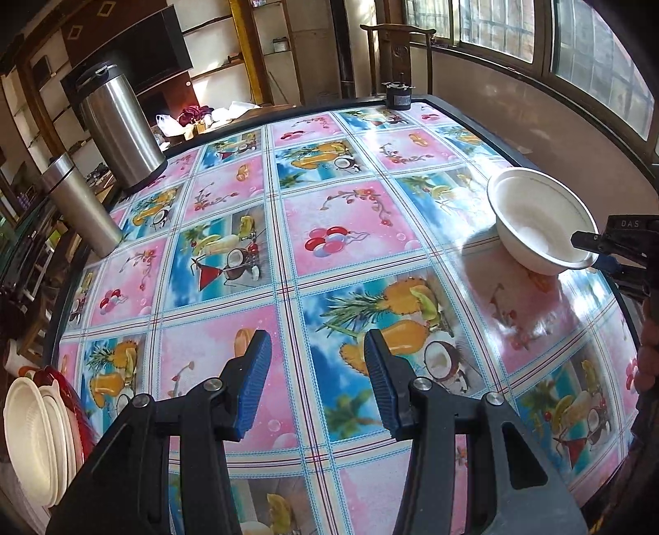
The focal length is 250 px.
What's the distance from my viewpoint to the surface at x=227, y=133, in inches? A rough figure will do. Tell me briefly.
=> I'd say 20 inches.
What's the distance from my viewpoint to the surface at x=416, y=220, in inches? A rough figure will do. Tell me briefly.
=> I'd say 10 inches.
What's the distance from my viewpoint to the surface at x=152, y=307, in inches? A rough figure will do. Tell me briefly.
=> I'd say 9 inches.
